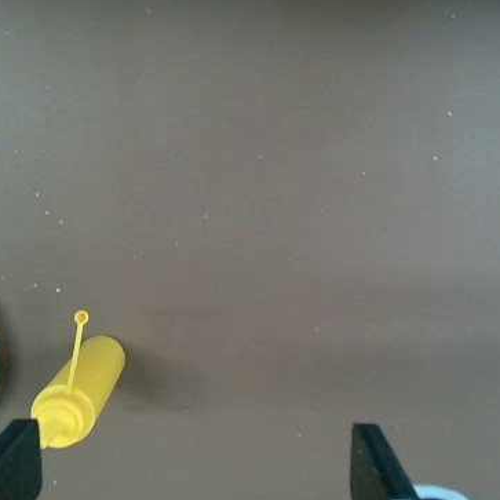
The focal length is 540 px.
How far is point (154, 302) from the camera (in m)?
0.531
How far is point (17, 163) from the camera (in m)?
0.513
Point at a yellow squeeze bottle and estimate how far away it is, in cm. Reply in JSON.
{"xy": [65, 409], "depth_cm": 39.7}
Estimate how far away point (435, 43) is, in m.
0.514
